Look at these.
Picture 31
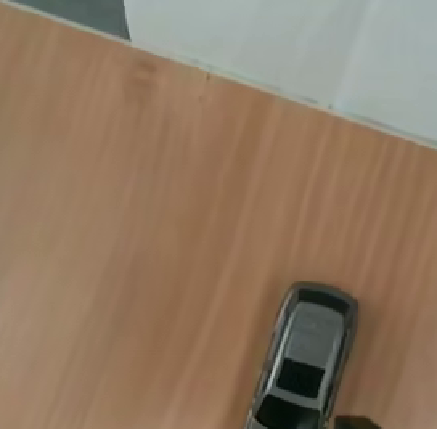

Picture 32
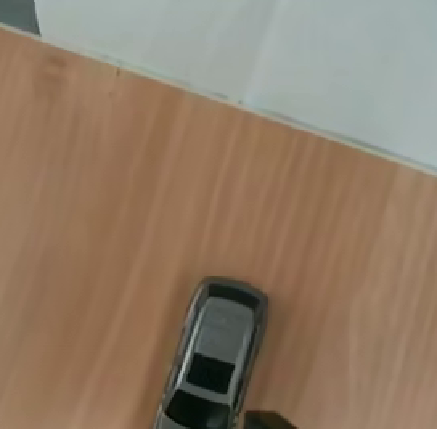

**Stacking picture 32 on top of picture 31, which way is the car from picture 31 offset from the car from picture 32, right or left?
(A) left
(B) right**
B

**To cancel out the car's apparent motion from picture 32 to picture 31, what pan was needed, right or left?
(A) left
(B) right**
B

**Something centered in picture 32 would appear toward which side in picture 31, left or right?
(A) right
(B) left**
A

